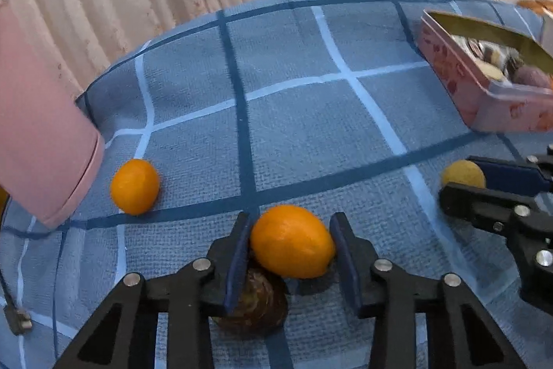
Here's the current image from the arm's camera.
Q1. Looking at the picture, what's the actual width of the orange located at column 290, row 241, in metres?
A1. 0.037 m

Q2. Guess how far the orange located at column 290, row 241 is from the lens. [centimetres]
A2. 9.4 cm

